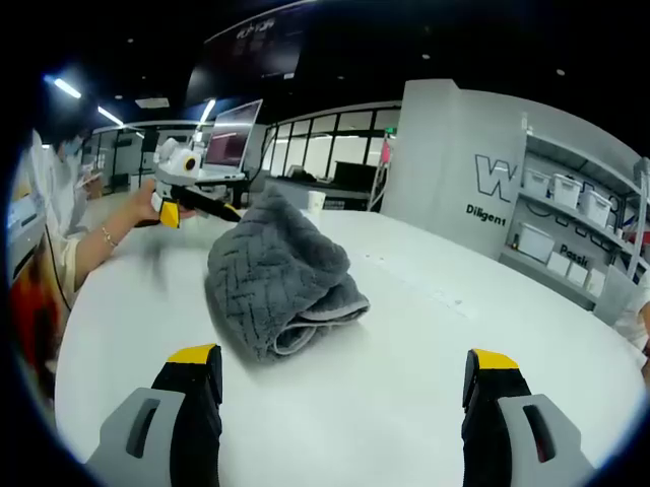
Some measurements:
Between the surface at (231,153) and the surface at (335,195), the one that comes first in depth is the surface at (231,153).
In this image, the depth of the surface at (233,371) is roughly sixteen centimetres.
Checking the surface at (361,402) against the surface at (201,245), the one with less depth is the surface at (361,402).
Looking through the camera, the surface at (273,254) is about nineteen centimetres away.
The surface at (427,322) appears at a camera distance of twenty-nine centimetres.
